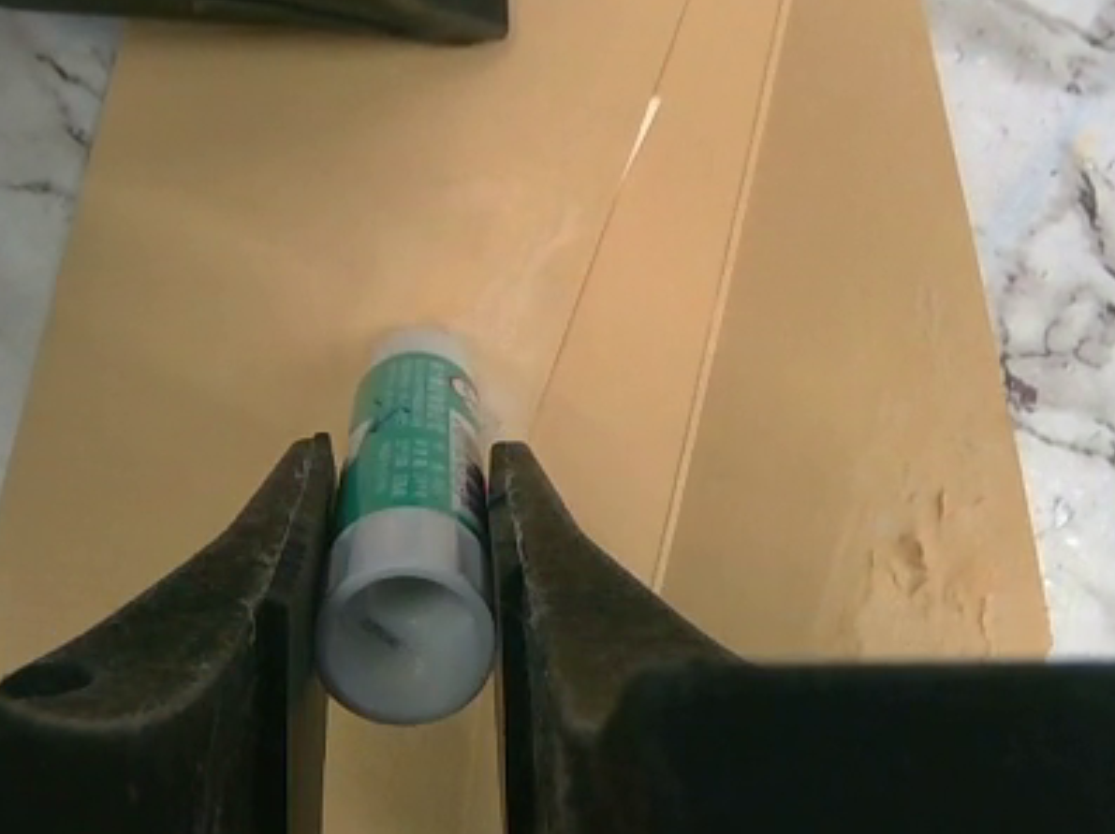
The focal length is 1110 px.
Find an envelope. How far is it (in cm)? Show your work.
Position in the image: (675, 206)
Opposite edges: (63, 267), (970, 249)
Size in pixels = √((970 - 63)² + (267 - 249)²) = 907 px
Physical size ≈ 15.6 cm
Distance from the camera = focal length · physical size / size in pixels = 1110 · 15.6 / 907 = 19.1 cm
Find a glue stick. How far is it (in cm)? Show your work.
Position in the image: (408, 644)
Opposite edges: (335, 526), (484, 526)
Size in pixels = 484 - 335 = 149 px
Physical size ≈ 1.7 cm
Distance from the camera = focal length · physical size / size in pixels = 1110 · 1.7 / 149 = 12.7 cm
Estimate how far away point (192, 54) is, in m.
0.188
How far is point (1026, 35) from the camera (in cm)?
19.4
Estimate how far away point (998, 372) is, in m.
0.189
